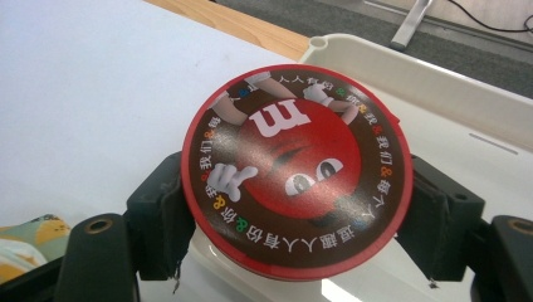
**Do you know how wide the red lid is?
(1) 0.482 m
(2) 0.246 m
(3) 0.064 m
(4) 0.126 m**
(3) 0.064 m

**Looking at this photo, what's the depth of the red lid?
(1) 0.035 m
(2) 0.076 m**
(2) 0.076 m

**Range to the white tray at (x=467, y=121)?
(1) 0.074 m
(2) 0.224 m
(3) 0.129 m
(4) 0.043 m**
(2) 0.224 m

